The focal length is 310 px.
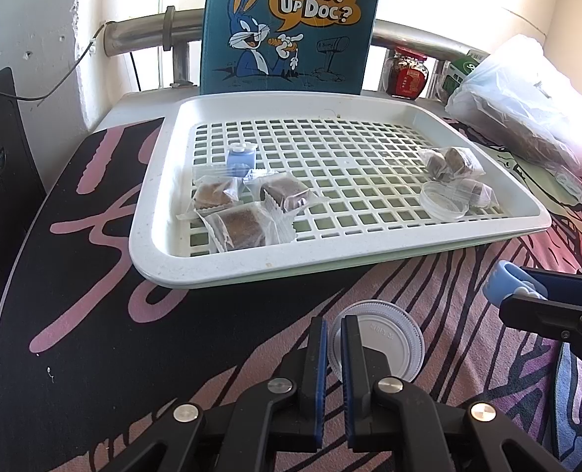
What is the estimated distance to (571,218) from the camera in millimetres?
263

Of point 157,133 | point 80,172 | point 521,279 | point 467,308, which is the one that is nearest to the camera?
point 521,279

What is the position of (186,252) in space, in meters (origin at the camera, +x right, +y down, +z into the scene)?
(-0.061, 0.009, 0.170)

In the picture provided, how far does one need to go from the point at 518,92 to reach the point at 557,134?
0.099 metres

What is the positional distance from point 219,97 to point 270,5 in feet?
0.620

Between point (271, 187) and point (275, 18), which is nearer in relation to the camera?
point (271, 187)

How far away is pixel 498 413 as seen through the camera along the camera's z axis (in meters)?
0.054

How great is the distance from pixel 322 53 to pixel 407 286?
39.1cm

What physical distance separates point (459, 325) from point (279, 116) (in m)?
0.279

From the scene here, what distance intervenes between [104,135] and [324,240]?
31.1 cm

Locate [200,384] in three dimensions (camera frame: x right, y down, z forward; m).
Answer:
(-0.044, 0.068, 0.124)

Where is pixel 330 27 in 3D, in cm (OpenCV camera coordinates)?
(4.9, -31.9, 38.2)

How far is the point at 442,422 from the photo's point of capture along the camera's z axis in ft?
0.197

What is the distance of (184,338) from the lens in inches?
5.55

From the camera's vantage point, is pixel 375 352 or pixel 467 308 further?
pixel 467 308

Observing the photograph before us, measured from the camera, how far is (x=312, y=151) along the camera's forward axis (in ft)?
0.896

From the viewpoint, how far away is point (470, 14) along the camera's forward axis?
130.1 cm

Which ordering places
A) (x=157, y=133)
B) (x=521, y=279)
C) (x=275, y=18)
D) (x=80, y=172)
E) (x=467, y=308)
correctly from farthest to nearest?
(x=275, y=18) > (x=157, y=133) > (x=80, y=172) > (x=467, y=308) > (x=521, y=279)

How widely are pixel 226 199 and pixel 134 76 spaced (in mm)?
579

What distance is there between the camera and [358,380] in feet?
0.259

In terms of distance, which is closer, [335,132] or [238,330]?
[238,330]

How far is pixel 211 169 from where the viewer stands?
232 mm

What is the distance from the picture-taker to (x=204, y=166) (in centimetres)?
23.7
